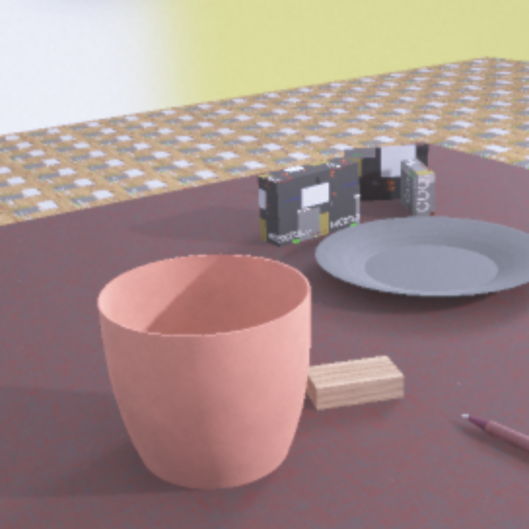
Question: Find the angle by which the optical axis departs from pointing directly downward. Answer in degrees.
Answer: 69

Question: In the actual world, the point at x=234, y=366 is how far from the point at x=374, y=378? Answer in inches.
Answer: 6.0

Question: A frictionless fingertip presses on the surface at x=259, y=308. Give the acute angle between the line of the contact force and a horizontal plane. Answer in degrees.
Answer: 4

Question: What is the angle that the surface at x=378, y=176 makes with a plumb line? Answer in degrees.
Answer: 0

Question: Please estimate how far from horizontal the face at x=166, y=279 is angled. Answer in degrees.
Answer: 89

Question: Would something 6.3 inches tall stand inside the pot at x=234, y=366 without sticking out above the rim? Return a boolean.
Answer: False

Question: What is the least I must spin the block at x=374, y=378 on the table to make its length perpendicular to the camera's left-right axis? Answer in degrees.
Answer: 77

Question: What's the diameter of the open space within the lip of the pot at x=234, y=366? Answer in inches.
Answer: 4.7

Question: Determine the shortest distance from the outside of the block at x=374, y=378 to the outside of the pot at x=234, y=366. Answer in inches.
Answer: 1.0

